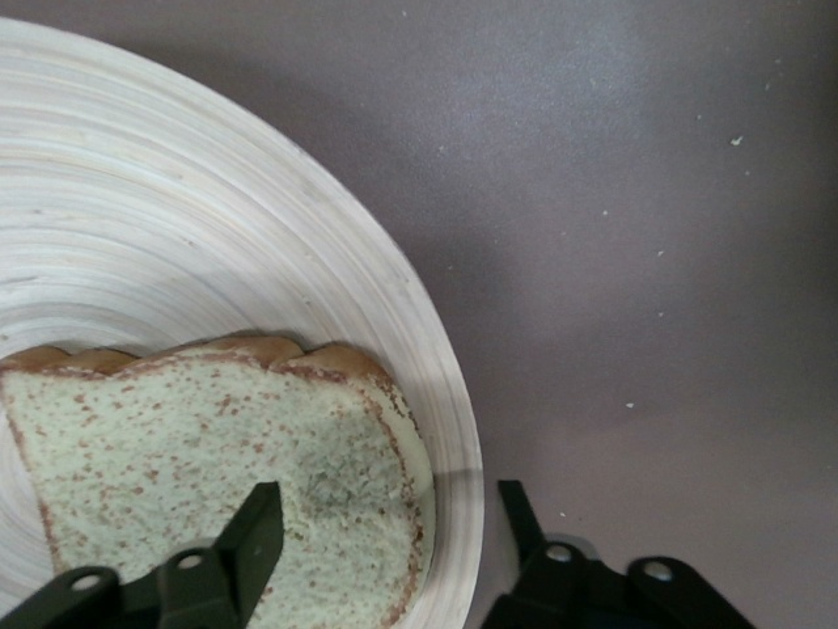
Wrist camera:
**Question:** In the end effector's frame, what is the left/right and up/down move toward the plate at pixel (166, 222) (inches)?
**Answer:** left: 2.8 in / up: 3.5 in

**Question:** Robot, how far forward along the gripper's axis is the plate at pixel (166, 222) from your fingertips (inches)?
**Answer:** roughly 0.3 in

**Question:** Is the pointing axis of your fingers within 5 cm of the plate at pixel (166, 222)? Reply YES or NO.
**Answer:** NO

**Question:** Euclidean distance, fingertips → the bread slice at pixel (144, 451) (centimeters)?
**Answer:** roughly 8.6 cm

